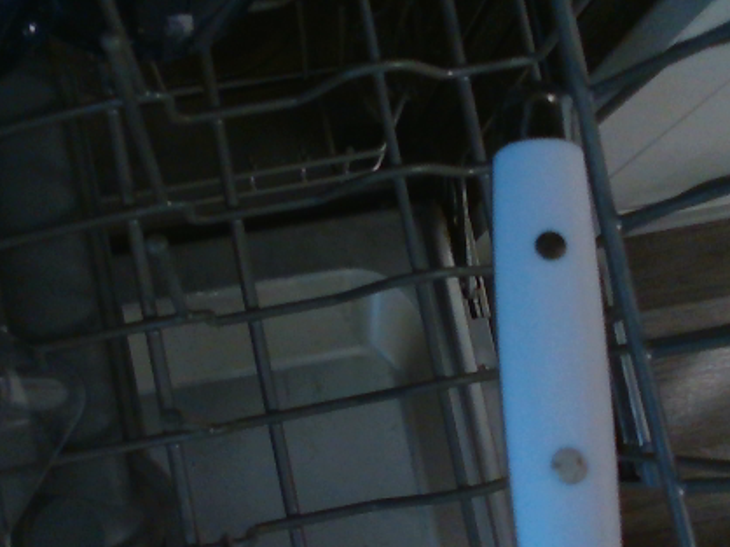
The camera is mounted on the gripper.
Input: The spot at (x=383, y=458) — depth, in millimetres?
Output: 692 millimetres
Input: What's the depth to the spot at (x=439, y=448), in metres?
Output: 0.691 metres
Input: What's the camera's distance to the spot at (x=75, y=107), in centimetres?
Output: 29.1 centimetres
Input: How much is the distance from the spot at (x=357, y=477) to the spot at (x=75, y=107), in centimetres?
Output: 44.1 centimetres
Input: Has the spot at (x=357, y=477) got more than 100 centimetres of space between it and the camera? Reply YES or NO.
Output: NO
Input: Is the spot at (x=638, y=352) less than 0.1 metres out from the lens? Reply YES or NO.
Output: NO
